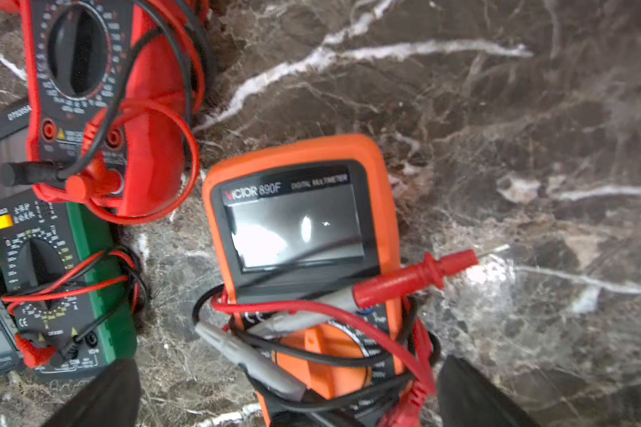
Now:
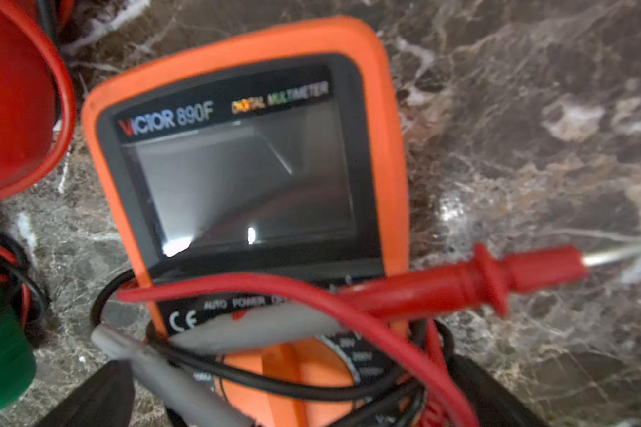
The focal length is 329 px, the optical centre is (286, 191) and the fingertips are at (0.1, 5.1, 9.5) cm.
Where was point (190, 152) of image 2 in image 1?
[265, 211]
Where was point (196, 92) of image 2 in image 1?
[271, 177]
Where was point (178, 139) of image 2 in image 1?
[259, 202]
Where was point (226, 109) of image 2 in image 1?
[288, 187]
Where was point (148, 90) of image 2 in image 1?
[243, 175]
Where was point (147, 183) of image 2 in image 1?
[236, 227]
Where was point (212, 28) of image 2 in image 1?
[279, 122]
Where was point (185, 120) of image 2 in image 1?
[263, 192]
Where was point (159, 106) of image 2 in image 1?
[249, 184]
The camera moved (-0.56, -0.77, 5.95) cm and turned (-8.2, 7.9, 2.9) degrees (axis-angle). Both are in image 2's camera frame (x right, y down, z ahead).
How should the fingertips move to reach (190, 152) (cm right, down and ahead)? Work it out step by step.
Same point in image 1: (265, 211)
Lens distortion: small
Corrected for the turn = (265, 211) rotated by (8.2, -7.9, -2.9) degrees = (218, 166)
Shift in x = 218 - 190 = 28 px
Pixels from centre = 218 - 286 = -68 px
Depth = (focal length × move right - pixels from centre × move ahead) / shift = (329 × (-0.56) - (-68) × 5.95) / 28 = (-184.24 - (-404.6)) / 28 = 220.36 / 28 = 7.9 cm
Right of the camera = (x - centre x) × depth / focal length = (190 - 286) × 7.9 / 329 = -2.3 cm
Down from the camera = (y - centre y) × depth / focal length = (152 - 191) × 7.9 / 329 = -0.9 cm
From the fingertips = (right, down, depth) - fingertips = (-2.3, -0.9, 7.9) - (0.1, 5.1, 9.5) = (-2.4, -6.0, -1.6) cm
Would closing now pinch that exact spot? no
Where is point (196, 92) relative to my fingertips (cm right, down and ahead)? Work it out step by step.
Same point in image 1: (271, 177)
Lens distortion: small, but non-square pixels can throw off triangulation
Depth ≈ 8.0 cm
Right of the camera = (x - centre x) × depth / focal length = (196 - 286) × 8.0 / 329 = -2.2 cm
Down from the camera = (y - centre y) × depth / focal length = (92 - 191) × 8.0 / 329 = -2.4 cm
From the fingertips = (right, down, depth) - fingertips = (-2.2, -2.4, 8.0) - (0.1, 5.1, 9.5) = (-2.3, -7.5, -1.5) cm
Would closing now pinch that exact spot? no
